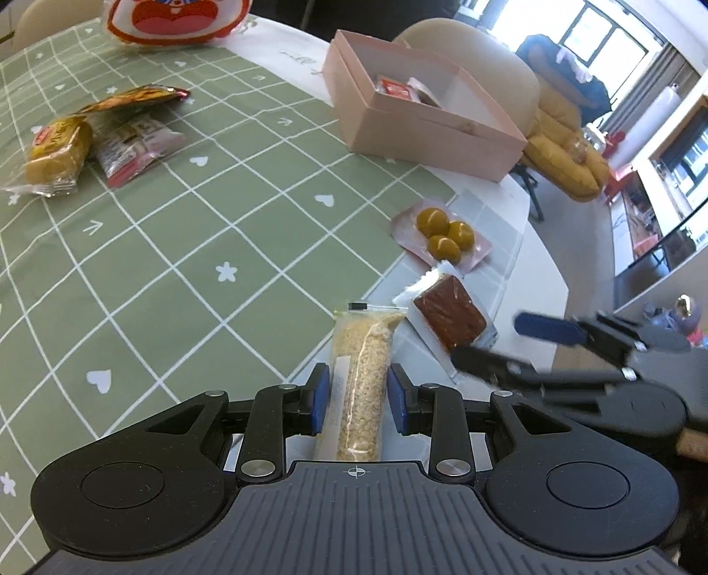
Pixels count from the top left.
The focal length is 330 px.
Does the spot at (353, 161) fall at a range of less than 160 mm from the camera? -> no
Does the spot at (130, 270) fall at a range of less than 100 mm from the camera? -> no
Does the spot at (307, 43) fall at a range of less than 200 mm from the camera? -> no
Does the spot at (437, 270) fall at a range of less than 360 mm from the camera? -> yes
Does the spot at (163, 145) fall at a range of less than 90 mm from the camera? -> no
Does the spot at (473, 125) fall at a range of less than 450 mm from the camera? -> yes
